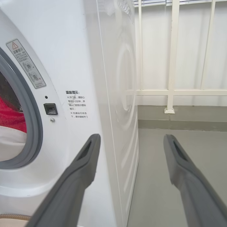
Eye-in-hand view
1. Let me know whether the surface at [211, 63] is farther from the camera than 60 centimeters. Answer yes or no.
Yes
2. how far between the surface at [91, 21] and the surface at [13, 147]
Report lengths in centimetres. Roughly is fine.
31 centimeters
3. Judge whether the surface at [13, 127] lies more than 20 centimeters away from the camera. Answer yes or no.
Yes
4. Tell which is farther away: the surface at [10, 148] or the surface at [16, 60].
The surface at [10, 148]
